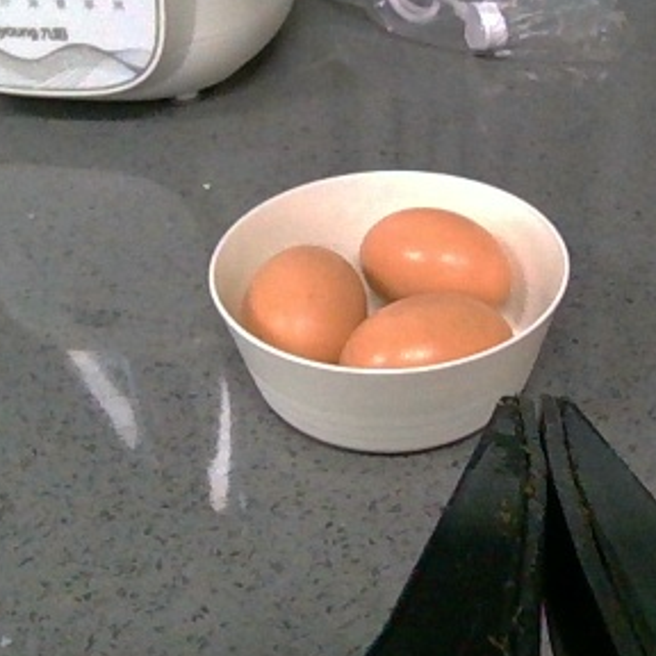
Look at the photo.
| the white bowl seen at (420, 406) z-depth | 26.7 cm |
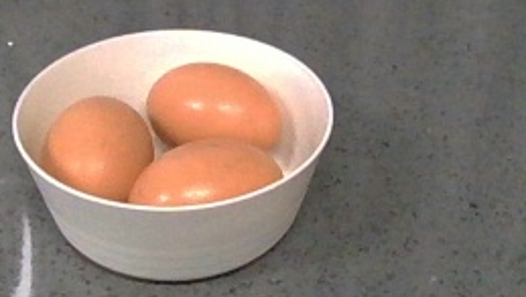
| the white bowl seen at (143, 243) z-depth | 26.7 cm |
